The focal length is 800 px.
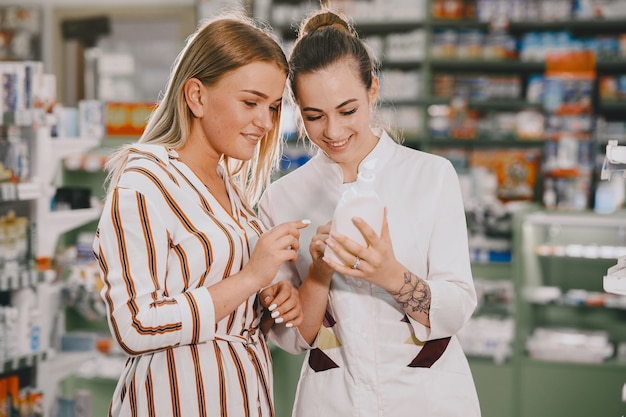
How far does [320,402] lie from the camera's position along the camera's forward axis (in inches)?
76.1

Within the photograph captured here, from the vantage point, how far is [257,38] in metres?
1.89

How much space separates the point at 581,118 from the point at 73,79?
5.65 m

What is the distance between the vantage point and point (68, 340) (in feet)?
15.0

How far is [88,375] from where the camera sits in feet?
16.2

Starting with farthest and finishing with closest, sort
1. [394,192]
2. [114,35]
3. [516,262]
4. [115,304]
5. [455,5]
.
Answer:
1. [114,35]
2. [455,5]
3. [516,262]
4. [394,192]
5. [115,304]

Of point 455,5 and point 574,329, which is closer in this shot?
point 574,329

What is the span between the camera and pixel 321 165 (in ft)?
6.82

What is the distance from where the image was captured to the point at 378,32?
711cm

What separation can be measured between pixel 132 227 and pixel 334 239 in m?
0.42

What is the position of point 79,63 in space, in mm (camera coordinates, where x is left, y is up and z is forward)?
(2645, 1643, 9062)

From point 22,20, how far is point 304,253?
7.95 m

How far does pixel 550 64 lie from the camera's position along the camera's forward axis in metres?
6.28

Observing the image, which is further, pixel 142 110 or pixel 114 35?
pixel 114 35

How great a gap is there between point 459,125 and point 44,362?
3904 millimetres

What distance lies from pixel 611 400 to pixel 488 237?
1281 millimetres

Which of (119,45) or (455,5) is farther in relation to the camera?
(119,45)

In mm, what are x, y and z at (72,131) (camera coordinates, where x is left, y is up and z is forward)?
(1496, 479, 4977)

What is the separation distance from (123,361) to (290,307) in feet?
11.0

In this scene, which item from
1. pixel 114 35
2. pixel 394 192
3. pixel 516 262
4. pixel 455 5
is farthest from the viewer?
pixel 114 35

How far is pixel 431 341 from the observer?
1.92 meters

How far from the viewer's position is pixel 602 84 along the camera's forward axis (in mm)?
6328

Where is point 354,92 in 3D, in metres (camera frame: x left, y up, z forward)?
(-0.10, 0.28, 1.94)
